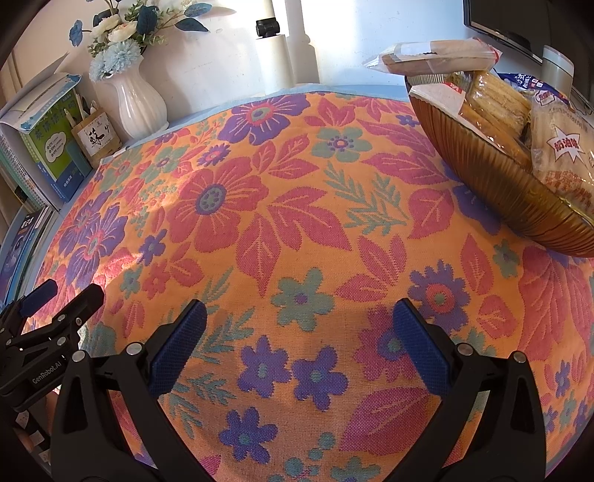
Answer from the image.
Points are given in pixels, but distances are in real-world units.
Going straight from point x=327, y=281 to point x=241, y=48 covers 41 cm.
The z-distance from the camera to point x=310, y=266 is 14 cm.
Seen from the camera, point x=327, y=281 lies at a depth of 13 cm.
By my estimate, point x=339, y=72 is 34 cm from the camera.
The actual distance between point x=104, y=265 and point x=310, y=266 is close to 20 cm.
From the camera's viewpoint, the closer of point x=150, y=407 and point x=246, y=236 is point x=150, y=407.
By my estimate, point x=241, y=48 is 29 cm from the camera.
The camera is separated from point x=104, y=265 by 17 cm.
